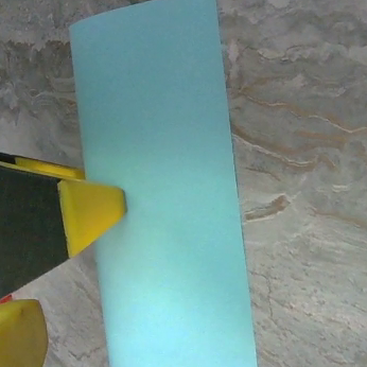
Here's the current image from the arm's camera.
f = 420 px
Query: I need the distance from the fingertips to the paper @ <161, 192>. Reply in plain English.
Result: Something like 13.5 centimetres.
